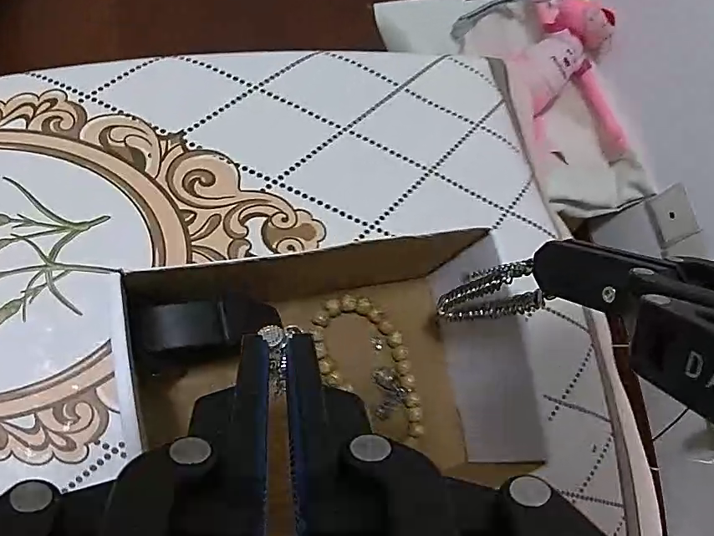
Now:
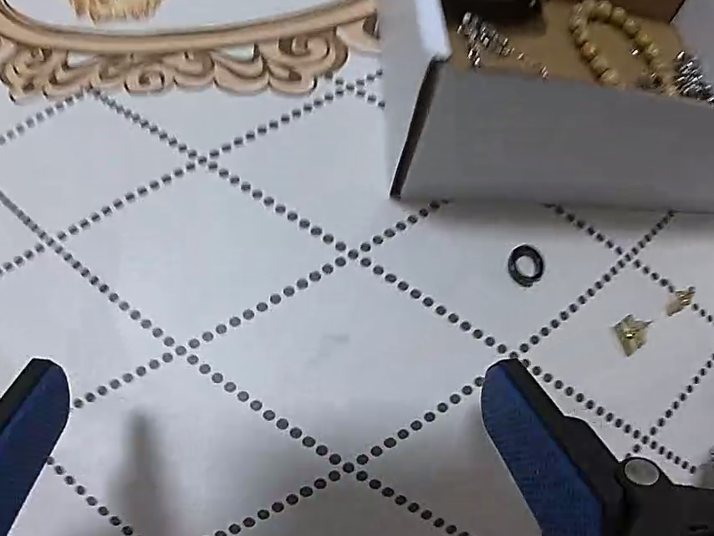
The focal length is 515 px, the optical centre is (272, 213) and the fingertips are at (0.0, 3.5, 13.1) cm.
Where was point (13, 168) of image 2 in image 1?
out of view
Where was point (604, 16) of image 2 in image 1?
[348, 309]
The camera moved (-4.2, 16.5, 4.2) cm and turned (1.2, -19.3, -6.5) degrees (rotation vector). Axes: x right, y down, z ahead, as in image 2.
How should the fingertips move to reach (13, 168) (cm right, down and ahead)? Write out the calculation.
Same point in image 1: out of view, so can't triangulate
Depth ≈ 18.9 cm
Right of the camera ≈ -10.5 cm
Down from the camera ≈ -1.8 cm
Offset = (right, down, depth) − fingertips = (-10.5, -1.8, 18.9) − (0.0, 3.5, 13.1) = (-10.5, -5.3, 5.8) cm
Would the fingertips close on that exact spot? no
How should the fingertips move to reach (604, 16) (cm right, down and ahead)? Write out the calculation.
Same point in image 1: (348, 309)
Lens distortion: too large to triangulate
Depth ≈ 20.1 cm
Right of the camera ≈ 16.3 cm
Down from the camera ≈ -9.7 cm
Offset = (right, down, depth) − fingertips = (16.3, -9.7, 20.1) − (0.0, 3.5, 13.1) = (16.3, -13.2, 7.0) cm
Would the fingertips close on that exact spot? no
